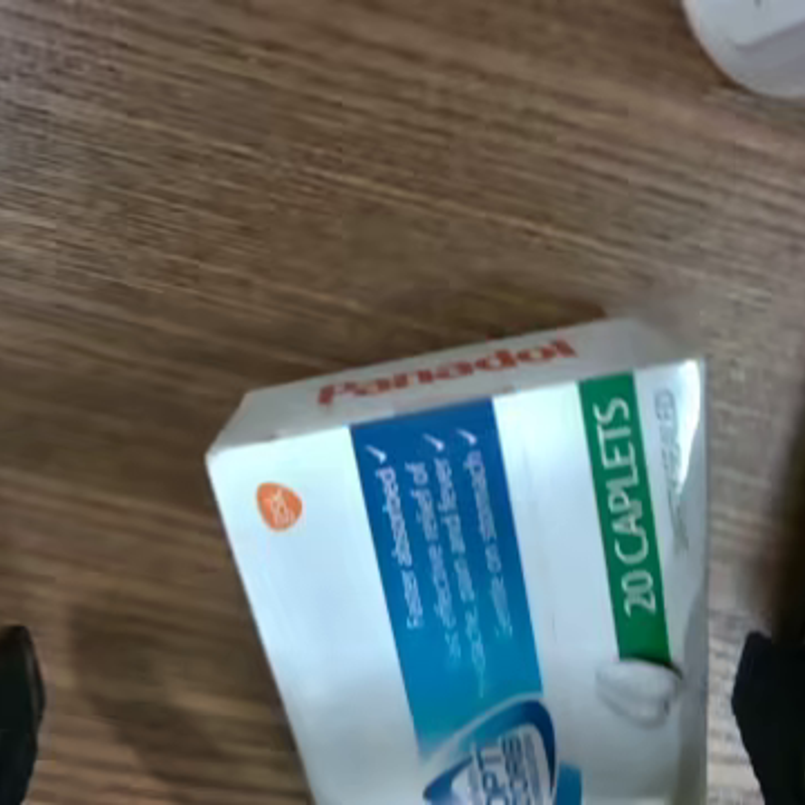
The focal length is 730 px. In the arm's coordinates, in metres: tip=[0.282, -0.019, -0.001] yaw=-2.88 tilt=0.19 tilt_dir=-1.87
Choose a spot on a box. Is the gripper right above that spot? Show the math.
Box: pixel (461, 488)
Going straight down, the gripper lands at: (405, 666)
Gap right in the picture ~ 0.003 m
Gap up in the picture ~ 0.032 m
Picture right, in the arm's axes = (cos(yaw), sin(yaw)) = (cos(-2.88), sin(-2.88)) = (-0.966, -0.259)
Picture up, in the arm's axes = (-sin(yaw), cos(yaw)) = (0.259, -0.966)
Move = gap right * picture right + gap up * picture up = 0.003 * (-0.966, -0.259) + 0.032 * (0.259, -0.966) = (0.005, -0.032) m
New position = tip + move = (0.282, -0.019) + (0.005, -0.032) = (0.287, -0.051) m
Distance to move = sqrt(0.005**2 + (-0.032)**2) = 0.032 m
Lined up (within 0.02 m)? 0.032 >= 0.02, so no
